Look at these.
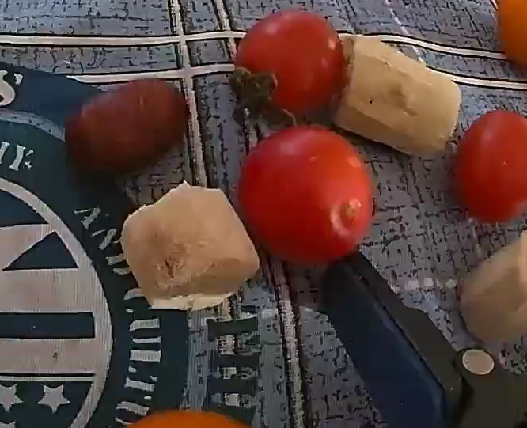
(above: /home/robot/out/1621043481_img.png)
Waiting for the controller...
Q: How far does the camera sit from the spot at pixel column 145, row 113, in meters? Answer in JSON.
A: {"estimate_m": 0.111}
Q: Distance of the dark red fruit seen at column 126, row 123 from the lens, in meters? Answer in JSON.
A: {"estimate_m": 0.109}
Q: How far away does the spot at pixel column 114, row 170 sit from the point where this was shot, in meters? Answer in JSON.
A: {"estimate_m": 0.112}
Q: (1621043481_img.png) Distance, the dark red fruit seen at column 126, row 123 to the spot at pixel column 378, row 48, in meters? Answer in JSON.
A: {"estimate_m": 0.070}
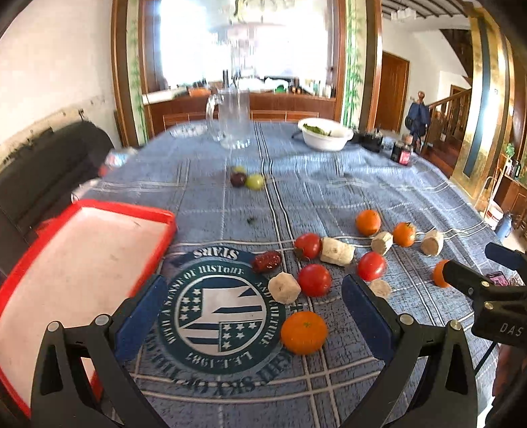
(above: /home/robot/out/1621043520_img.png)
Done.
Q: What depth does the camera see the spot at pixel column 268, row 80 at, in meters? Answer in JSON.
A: {"estimate_m": 1.138}
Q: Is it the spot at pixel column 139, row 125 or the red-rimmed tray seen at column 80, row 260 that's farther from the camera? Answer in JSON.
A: {"estimate": "spot at pixel column 139, row 125"}
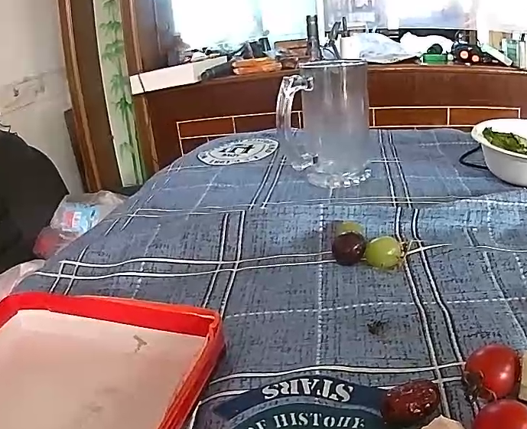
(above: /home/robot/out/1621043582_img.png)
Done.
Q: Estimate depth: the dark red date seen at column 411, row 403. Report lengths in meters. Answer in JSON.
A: {"estimate_m": 0.203}
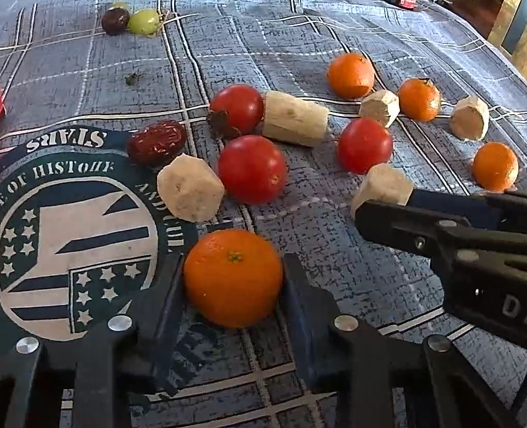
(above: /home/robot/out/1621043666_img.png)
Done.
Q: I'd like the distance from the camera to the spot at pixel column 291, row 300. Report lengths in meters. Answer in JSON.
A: {"estimate_m": 0.095}
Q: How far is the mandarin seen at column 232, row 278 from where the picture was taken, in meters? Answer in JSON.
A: {"estimate_m": 0.100}
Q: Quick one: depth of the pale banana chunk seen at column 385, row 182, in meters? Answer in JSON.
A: {"estimate_m": 0.139}
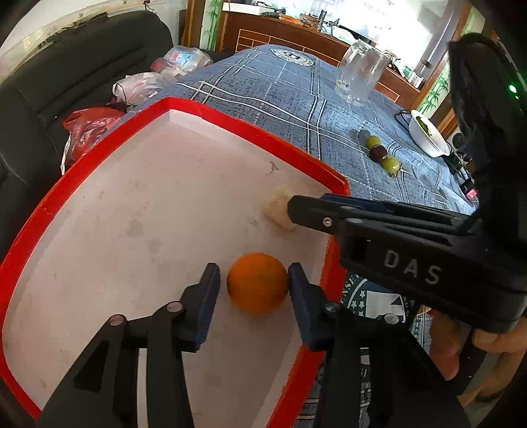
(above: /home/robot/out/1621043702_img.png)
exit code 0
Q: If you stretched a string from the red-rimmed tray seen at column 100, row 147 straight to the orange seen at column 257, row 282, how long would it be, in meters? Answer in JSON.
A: {"estimate_m": 0.152}
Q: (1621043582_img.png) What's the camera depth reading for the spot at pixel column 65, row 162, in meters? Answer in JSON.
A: {"estimate_m": 1.682}
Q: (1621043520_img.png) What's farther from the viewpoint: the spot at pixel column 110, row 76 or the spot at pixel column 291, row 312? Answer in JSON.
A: {"estimate": "spot at pixel column 110, row 76"}
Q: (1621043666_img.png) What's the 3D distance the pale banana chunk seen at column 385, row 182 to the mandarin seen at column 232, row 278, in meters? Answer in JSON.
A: {"estimate_m": 0.084}
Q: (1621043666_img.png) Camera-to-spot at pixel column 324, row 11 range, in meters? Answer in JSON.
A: {"estimate_m": 0.327}
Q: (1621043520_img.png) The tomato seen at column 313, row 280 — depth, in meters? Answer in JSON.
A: {"estimate_m": 0.173}
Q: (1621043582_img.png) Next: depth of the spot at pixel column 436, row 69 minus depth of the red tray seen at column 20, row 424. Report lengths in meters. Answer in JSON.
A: {"estimate_m": 0.898}
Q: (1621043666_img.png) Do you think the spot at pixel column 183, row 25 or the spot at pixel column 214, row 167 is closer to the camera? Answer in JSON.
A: {"estimate": "spot at pixel column 214, row 167"}
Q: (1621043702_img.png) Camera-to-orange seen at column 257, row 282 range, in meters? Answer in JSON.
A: {"estimate_m": 0.099}
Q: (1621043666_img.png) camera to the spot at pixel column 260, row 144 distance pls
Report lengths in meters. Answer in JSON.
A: {"estimate_m": 0.139}
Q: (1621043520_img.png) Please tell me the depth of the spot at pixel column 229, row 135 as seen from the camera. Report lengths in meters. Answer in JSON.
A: {"estimate_m": 0.473}
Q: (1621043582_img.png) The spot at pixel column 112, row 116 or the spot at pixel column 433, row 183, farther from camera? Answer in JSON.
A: {"estimate": "spot at pixel column 112, row 116"}
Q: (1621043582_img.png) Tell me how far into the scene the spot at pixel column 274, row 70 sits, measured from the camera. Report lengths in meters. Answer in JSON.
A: {"estimate_m": 1.250}
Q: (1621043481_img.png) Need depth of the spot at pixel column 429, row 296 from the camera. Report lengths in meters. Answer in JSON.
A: {"estimate_m": 0.128}
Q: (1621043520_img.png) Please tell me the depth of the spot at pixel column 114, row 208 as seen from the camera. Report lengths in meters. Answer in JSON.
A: {"estimate_m": 0.239}
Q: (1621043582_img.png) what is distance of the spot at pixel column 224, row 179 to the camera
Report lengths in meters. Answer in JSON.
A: {"estimate_m": 0.617}
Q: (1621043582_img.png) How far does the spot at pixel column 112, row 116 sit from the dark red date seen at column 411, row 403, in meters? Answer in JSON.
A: {"estimate_m": 1.622}
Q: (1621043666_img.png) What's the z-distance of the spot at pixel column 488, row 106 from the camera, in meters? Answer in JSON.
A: {"estimate_m": 0.268}
